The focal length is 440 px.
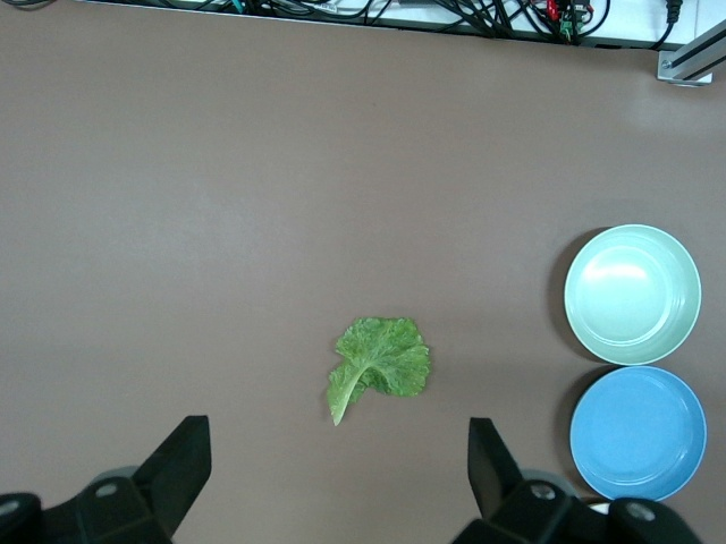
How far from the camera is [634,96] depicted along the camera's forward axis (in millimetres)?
638

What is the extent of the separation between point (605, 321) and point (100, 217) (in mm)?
726

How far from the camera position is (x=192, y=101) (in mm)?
607

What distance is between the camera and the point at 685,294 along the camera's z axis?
2.039 feet

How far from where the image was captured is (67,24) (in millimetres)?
599

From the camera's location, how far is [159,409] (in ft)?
1.994

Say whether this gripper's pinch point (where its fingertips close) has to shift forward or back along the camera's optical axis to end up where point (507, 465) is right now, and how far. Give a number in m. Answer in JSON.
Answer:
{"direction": "back", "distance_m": 0.047}

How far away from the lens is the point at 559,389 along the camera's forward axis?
0.634 meters

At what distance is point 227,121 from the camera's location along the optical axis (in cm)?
61.0

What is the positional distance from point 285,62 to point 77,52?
0.931 ft

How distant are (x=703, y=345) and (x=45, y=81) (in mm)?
1007

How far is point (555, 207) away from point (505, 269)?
11.5 centimetres

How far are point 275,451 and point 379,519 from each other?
178 mm

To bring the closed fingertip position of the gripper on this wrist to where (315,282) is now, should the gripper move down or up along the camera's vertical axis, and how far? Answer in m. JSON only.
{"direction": "up", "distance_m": 0.054}

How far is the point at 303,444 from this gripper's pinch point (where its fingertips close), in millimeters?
492

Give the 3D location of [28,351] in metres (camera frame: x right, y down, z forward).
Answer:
(-0.464, 0.103, 0.599)

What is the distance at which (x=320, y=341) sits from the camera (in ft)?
2.028

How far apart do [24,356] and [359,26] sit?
2.144 feet

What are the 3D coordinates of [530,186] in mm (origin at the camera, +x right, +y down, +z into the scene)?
(236, -130, 631)

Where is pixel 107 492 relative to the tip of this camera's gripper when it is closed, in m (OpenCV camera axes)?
(-0.051, -0.011, -0.061)

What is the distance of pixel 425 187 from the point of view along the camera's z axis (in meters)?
0.624

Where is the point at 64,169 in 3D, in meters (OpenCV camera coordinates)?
(-0.416, -0.148, 0.599)
